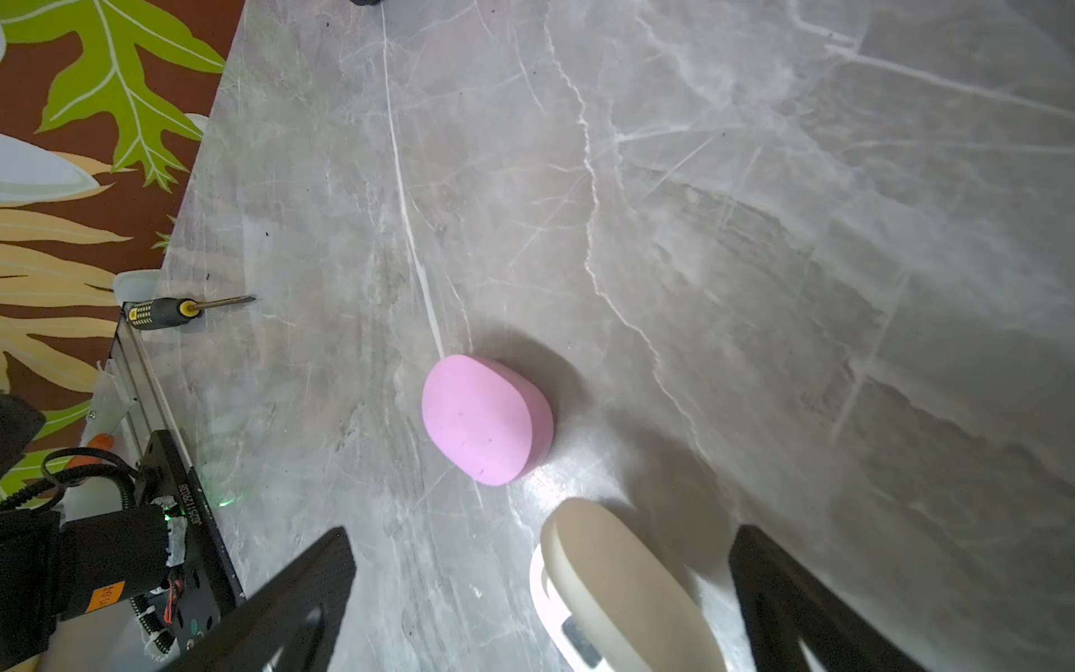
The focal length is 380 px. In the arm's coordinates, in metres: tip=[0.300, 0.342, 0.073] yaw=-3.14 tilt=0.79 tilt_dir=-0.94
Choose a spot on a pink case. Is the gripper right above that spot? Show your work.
Pink case: at (487, 414)
Where the gripper would land: (561, 529)
Error right in the picture ≈ -0.040 m
Error up in the picture ≈ 0.029 m
Picture right, in the arm's axes = (cos(yaw), sin(yaw)) = (cos(-3.14), sin(-3.14)) = (-1.000, -0.002)
Picture up, in the arm's axes = (-sin(yaw), cos(yaw)) = (0.002, -1.000)
Move = error right · picture right + error up · picture up = -0.040 · (-1.000, -0.002) + 0.029 · (0.002, -1.000) = (0.040, -0.029) m
Target = tip + move = (0.300, 0.342) + (0.040, -0.029) = (0.340, 0.313) m
Length of the move = √(0.040² + (-0.029)²) = 0.049 m
Lined up (within 0.02 m)? 0.049 ≥ 0.02, so no
